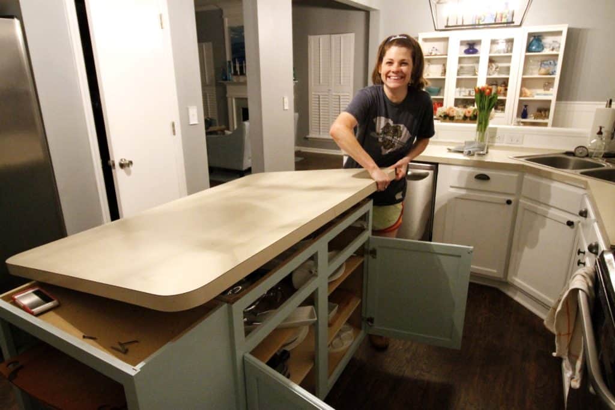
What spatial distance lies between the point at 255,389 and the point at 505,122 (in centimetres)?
598

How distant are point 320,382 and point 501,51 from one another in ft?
19.1

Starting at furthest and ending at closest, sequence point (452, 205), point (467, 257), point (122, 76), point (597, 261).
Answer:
point (452, 205) > point (122, 76) > point (467, 257) > point (597, 261)

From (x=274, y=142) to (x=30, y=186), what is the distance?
1.90 meters

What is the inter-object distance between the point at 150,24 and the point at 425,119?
5.40ft

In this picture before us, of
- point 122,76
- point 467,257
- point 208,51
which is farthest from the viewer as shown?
point 208,51

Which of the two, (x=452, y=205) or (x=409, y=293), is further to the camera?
(x=452, y=205)

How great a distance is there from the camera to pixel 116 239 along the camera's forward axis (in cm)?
106

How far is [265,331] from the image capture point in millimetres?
1073

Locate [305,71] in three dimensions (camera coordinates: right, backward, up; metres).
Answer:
(-0.03, -7.22, 2.44)

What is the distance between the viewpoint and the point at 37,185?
1912 mm

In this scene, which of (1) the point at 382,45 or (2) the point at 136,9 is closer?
(1) the point at 382,45

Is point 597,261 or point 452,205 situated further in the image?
point 452,205

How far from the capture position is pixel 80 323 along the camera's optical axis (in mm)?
878

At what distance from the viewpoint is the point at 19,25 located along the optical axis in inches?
68.4

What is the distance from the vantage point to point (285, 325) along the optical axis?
4.19 ft

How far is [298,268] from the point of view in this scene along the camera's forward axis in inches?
57.0

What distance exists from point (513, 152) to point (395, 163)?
1.46 meters

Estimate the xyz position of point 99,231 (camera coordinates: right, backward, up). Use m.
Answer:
(-0.59, -1.13, -0.08)

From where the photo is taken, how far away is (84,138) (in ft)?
6.91

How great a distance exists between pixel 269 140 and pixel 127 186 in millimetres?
1348

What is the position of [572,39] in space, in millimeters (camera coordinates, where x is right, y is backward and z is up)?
(3654, -5441, 2284)

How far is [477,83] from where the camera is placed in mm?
5953
